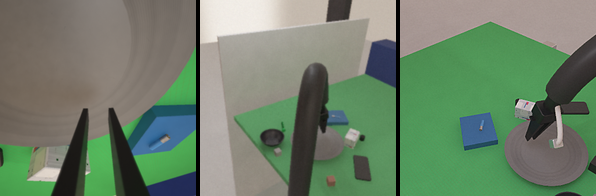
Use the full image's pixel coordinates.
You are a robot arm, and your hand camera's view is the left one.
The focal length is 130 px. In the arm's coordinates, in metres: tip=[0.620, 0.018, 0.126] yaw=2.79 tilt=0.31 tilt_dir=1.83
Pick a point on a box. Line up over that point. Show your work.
Box: at (48, 163)
Going straight down, the gripper lands at: (92, 90)
Gap right in the image ≈ -0.073 m
Gap up in the image ≈ -0.088 m
Image right, in the arm's axes = (cos(yaw), sin(yaw)) = (cos(2.79), sin(2.79)) = (-0.939, 0.344)
Image up, in the arm's axes = (-sin(yaw), cos(yaw)) = (-0.344, -0.939)
Move = gap right × image right + gap up × image up = -0.073 × (-0.939, 0.344) + (-0.088) × (-0.344, -0.939) = (0.099, 0.058) m
Goal = tip + move = (0.620, 0.018) + (0.099, 0.058) = (0.719, 0.076) m
Length of the move = √(0.099² + 0.058²) = 0.115 m
Lined up already (within 0.02 m)? 0.115 ≥ 0.02, so no
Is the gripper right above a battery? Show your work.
Battery: at (159, 141)
Going straight down, the gripper lands at: (92, 90)
Gap right in the image ≈ 0.118 m
Gap up in the image ≈ -0.125 m
Image right, in the arm's axes = (cos(yaw), sin(yaw)) = (cos(2.79), sin(2.79)) = (-0.939, 0.344)
Image up, in the arm's axes = (-sin(yaw), cos(yaw)) = (-0.344, -0.939)
Move = gap right × image right + gap up × image up = 0.118 × (-0.939, 0.344) + (-0.125) × (-0.344, -0.939) = (-0.068, 0.158) m
Goal = tip + move = (0.620, 0.018) + (-0.068, 0.158) = (0.552, 0.176) m
Length of the move = √((-0.068)² + 0.158²) = 0.172 m
Lined up (within 0.02 m)? 0.172 ≥ 0.02, so no
